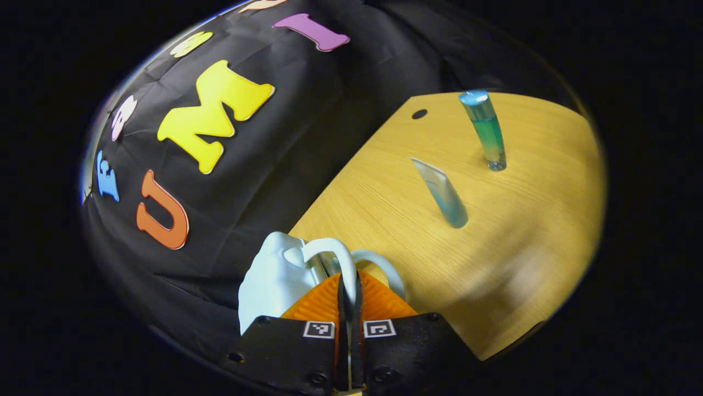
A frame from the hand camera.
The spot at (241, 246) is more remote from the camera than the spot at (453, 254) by 0.343 meters.
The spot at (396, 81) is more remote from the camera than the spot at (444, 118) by 0.126 meters.
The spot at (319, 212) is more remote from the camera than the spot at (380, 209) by 0.172 meters.
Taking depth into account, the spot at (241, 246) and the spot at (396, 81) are 0.901 meters apart.
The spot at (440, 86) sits 0.484 meters from the camera.
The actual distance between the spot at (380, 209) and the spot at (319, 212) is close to 0.232 meters.
